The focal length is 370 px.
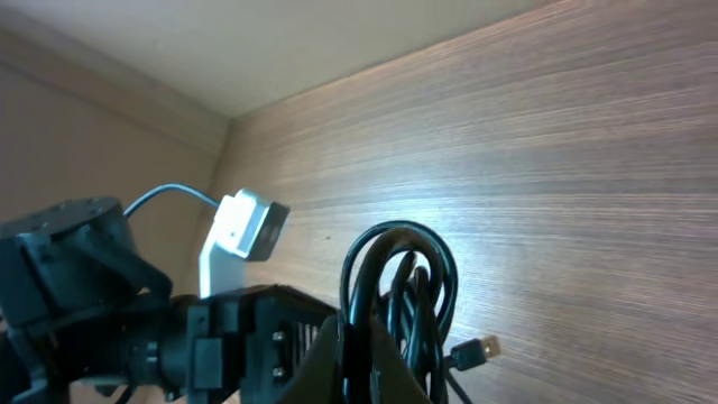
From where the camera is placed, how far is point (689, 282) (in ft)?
0.865

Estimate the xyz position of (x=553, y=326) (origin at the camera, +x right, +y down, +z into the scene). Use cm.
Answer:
(17.3, 10.9, 31.5)

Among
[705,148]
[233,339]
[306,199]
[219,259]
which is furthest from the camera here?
[306,199]

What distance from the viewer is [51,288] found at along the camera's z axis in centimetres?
20.7

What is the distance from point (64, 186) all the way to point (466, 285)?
0.796 meters

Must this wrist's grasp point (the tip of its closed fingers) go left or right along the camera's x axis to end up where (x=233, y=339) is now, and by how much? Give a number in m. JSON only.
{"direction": "left", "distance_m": 0.071}

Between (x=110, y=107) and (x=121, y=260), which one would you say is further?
(x=110, y=107)

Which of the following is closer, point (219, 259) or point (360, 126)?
point (219, 259)

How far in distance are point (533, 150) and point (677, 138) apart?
0.369 feet

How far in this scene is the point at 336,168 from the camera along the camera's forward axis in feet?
1.954

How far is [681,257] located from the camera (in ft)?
0.888

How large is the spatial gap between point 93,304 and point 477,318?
0.320m

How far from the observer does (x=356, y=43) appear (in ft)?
1.863

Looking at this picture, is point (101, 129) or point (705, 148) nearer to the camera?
point (705, 148)

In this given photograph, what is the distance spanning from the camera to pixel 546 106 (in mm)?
379

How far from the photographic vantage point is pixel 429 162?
0.466 meters

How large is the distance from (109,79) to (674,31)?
95.5 centimetres

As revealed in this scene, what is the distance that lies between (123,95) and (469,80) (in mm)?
752

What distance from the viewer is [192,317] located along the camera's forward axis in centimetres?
20.7

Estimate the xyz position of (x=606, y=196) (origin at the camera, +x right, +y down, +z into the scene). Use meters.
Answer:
(0.220, -0.004, 0.317)

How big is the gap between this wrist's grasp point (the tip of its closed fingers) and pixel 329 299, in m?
0.438

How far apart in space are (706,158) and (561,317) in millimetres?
165

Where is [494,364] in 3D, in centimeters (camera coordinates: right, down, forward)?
(13.0, 15.3, 33.9)

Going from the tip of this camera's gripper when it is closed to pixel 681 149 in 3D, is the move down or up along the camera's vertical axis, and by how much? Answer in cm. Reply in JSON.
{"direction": "up", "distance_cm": 7.6}

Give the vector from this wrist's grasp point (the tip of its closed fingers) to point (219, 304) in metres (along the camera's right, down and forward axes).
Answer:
(-0.080, 0.027, 0.120)

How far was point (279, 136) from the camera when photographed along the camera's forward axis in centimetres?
76.0

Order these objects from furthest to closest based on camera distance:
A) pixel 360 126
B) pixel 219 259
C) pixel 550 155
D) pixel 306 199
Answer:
1. pixel 306 199
2. pixel 360 126
3. pixel 550 155
4. pixel 219 259
